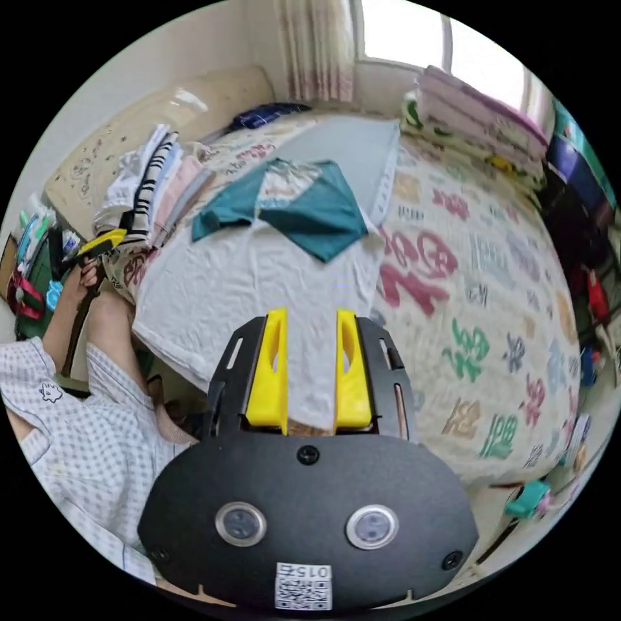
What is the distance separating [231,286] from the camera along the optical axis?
1.320 ft

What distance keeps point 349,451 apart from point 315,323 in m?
0.308

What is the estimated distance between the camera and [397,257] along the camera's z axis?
0.412 meters

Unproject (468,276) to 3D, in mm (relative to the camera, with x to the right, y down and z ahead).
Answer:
(422, -102, 367)

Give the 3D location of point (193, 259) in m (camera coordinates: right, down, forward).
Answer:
(-0.334, -0.160, 0.454)

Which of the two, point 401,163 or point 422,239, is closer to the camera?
point 422,239

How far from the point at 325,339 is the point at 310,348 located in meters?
0.033

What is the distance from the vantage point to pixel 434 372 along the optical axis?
305mm

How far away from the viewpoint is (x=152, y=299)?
1.402 ft

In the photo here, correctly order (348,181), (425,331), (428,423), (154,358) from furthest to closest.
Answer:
(154,358) → (348,181) → (425,331) → (428,423)

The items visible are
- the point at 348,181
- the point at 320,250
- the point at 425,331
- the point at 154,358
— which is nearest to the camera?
the point at 425,331

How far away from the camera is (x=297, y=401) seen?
309 mm

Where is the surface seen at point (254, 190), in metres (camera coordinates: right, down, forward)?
(-0.192, -0.439, 0.542)

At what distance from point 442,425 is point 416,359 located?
0.499 feet

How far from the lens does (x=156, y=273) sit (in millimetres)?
465

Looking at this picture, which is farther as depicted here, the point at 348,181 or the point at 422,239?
the point at 348,181

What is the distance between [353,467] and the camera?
0.133 ft

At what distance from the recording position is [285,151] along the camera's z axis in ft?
2.218

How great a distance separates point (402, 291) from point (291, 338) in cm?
26.7

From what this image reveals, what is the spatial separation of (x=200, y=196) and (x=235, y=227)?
424mm

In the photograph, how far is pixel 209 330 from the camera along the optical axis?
0.370 m

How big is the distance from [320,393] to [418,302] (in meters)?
0.287
